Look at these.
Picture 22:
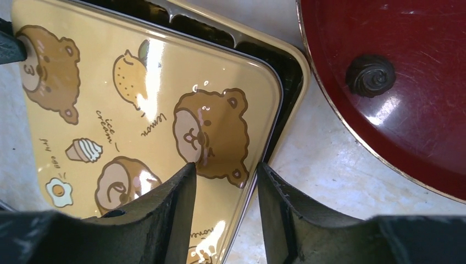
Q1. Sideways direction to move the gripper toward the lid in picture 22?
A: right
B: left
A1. B

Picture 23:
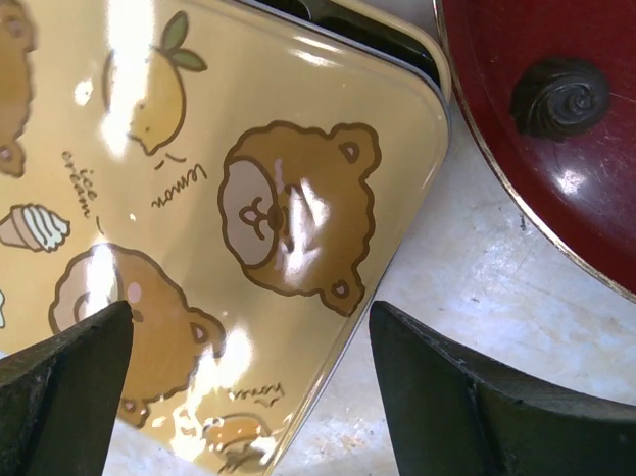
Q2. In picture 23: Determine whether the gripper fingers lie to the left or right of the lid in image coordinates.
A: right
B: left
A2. A

